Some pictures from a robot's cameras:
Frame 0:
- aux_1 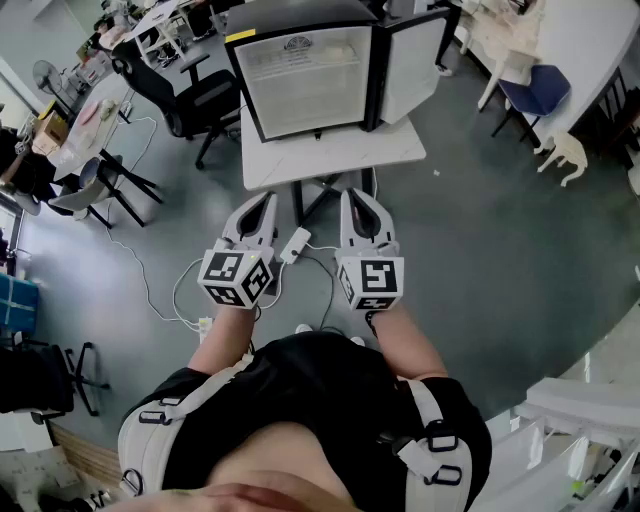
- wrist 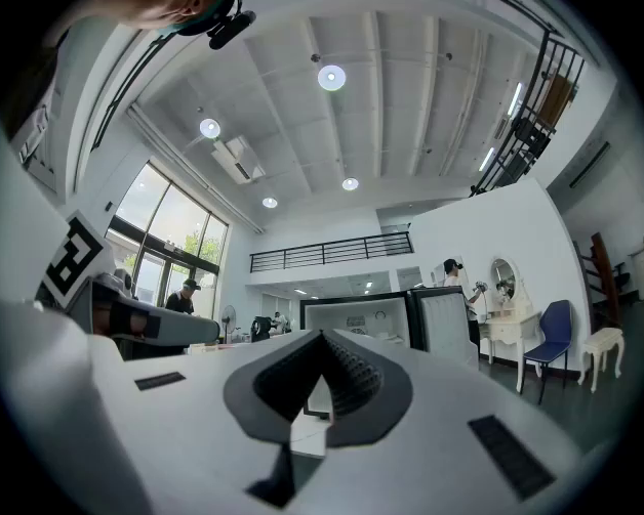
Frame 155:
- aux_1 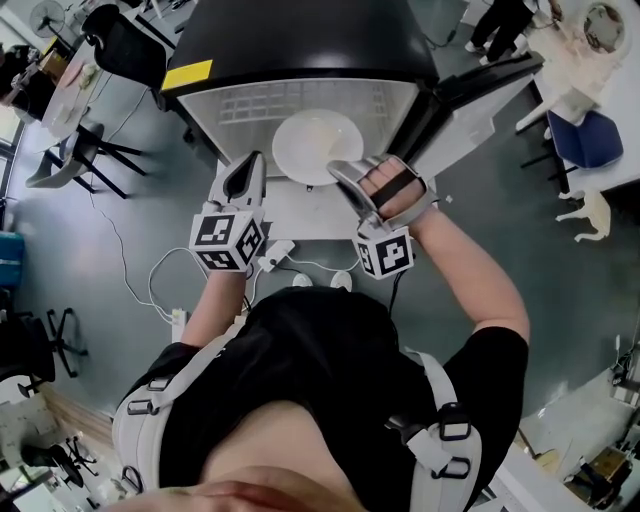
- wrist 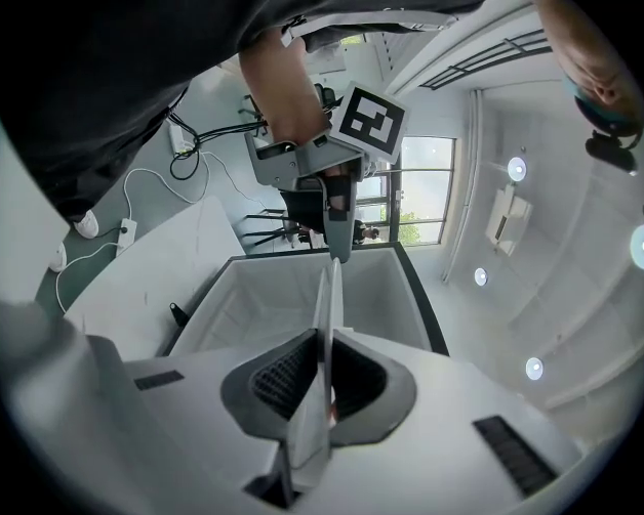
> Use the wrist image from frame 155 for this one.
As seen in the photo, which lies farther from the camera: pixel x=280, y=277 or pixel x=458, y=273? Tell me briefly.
Pixel x=458, y=273 is further.
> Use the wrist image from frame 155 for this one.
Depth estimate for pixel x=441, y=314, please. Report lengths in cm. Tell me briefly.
358 centimetres, roughly.
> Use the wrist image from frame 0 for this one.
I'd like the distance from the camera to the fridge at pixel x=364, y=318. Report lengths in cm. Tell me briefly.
It's roughly 70 centimetres from the lens.
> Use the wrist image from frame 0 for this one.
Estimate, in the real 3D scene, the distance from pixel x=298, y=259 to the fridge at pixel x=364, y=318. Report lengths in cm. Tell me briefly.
About 446 centimetres apart.
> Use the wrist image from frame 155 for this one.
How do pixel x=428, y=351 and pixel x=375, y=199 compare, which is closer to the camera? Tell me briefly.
That's pixel x=428, y=351.
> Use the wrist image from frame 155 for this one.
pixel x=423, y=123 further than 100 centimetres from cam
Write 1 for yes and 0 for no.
1
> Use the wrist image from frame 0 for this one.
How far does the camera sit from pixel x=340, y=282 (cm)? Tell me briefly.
Looks like 492 centimetres.
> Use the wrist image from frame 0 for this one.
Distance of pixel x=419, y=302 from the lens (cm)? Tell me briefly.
Close to 46 centimetres.
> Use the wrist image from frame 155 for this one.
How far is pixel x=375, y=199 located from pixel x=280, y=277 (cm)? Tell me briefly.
About 444 centimetres apart.
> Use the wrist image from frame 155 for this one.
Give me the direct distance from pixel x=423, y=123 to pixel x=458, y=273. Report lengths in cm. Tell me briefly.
Roughly 459 centimetres in a straight line.
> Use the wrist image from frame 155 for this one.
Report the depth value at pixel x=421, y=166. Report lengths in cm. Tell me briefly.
336 centimetres.
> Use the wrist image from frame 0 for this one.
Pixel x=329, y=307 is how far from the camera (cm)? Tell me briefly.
59 centimetres or so.
